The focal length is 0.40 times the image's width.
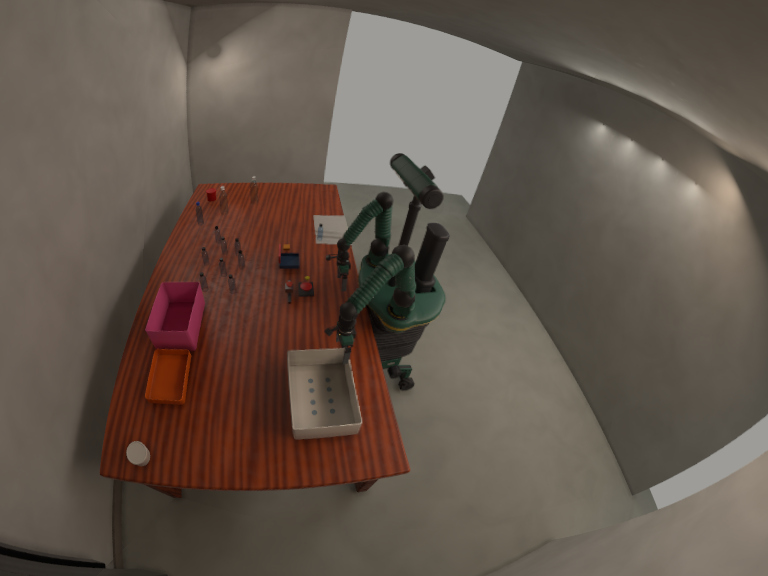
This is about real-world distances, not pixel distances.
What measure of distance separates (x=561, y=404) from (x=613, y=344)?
74.3 centimetres

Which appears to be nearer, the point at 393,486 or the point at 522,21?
the point at 522,21

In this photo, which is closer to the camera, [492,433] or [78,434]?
[78,434]

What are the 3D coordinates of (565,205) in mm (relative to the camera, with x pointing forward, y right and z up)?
(2783, 1917, 872)

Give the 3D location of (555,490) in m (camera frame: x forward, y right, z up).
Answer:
(1.781, 1.343, -1.586)

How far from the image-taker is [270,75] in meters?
2.562

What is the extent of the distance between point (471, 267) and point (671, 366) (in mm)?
2538

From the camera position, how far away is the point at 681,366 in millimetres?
1546

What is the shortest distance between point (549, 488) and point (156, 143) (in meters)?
4.353

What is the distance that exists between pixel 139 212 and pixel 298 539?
2606 mm

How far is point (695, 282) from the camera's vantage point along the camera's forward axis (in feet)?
4.807

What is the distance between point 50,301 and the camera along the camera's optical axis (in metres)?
0.867

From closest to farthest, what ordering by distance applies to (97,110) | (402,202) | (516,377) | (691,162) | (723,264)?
(97,110) < (723,264) < (691,162) < (516,377) < (402,202)

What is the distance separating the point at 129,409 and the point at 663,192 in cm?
375.0

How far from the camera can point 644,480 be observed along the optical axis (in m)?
1.639

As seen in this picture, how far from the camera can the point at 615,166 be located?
6.928 ft

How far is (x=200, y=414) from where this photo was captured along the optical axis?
43.55 inches

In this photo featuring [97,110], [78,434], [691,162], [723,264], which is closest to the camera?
[78,434]

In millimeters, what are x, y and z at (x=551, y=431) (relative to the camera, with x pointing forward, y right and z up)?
(2186, 1447, -1239)

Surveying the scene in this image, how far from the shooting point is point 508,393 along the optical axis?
2.422 metres

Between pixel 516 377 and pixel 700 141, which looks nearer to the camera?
pixel 700 141

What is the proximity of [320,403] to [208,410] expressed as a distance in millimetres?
517

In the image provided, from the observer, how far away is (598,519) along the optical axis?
1.570 meters
